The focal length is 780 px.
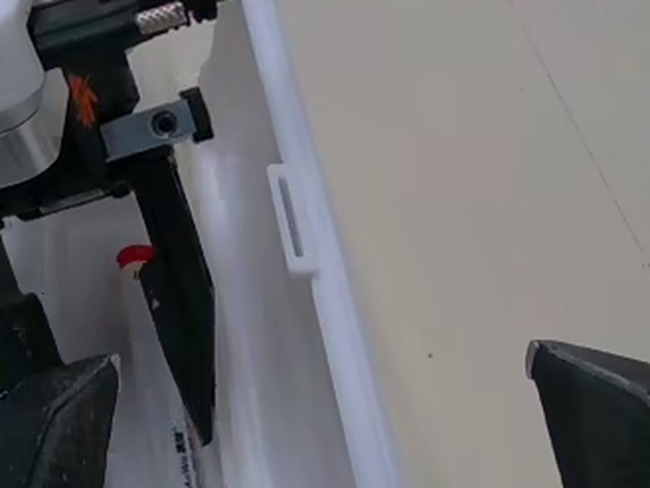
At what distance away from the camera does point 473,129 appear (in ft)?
1.104

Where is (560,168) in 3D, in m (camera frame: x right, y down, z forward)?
(0.096, -0.030, 0.333)

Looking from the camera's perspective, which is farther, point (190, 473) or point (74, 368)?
point (190, 473)

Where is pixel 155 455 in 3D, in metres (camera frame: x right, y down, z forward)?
(-0.049, 0.062, 0.221)

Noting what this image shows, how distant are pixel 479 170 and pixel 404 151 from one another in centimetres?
3.1

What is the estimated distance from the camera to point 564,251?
30.8 centimetres

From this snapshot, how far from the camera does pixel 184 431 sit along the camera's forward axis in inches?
8.92

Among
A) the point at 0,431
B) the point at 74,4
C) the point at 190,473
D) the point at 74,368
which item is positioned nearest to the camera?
the point at 0,431

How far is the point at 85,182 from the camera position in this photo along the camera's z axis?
0.588ft

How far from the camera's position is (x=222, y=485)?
0.724ft

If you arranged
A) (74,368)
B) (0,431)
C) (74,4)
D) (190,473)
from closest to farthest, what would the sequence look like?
(0,431) < (74,368) < (74,4) < (190,473)

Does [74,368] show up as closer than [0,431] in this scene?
No

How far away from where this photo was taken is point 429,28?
0.369m

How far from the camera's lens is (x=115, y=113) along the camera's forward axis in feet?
0.614

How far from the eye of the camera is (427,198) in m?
0.310

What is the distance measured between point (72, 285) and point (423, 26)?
0.678ft

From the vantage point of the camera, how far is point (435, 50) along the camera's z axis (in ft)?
1.187

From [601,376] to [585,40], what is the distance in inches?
13.00

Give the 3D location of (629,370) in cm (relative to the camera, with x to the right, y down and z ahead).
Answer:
(3.3, 1.4, 8.8)

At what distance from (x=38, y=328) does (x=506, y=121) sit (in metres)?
0.224

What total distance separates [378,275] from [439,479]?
7.6 centimetres

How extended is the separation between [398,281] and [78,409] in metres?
0.208

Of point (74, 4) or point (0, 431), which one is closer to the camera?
point (0, 431)
